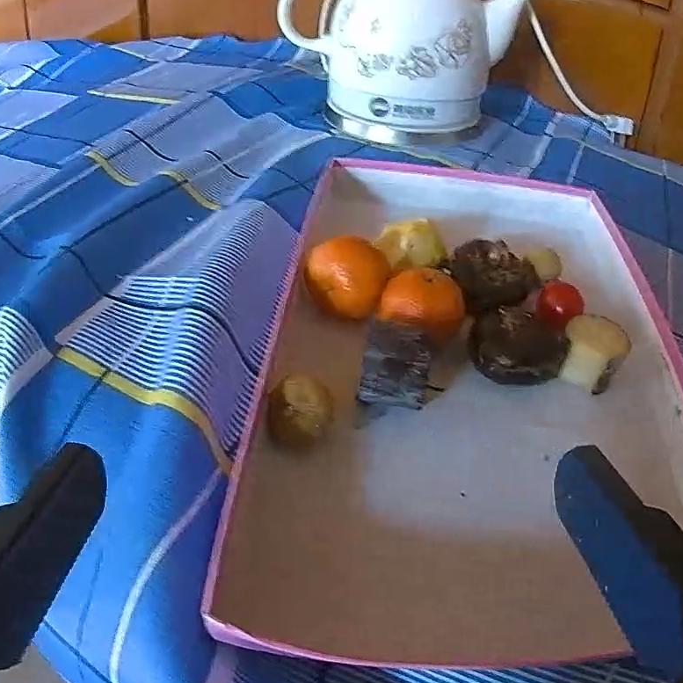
> With pixel columns counted from the left edge, is the centre column minus the dark wrinkled fruit at column 511, row 348's column negative or positive?
negative
> Would pushing the kettle to the right, as seen from the camera, move it toward the tomato at column 560, row 304?
yes
> Assuming they are the same real size, which would fill less of this camera's frame, the tomato at column 560, row 304 or the kettle?
the kettle
> If the orange at column 345, row 272 were nudged slightly to the right from the camera's view, would the orange at column 345, row 272 and the dark wrinkled fruit at column 511, row 348 end up further apart or closer together?
closer together
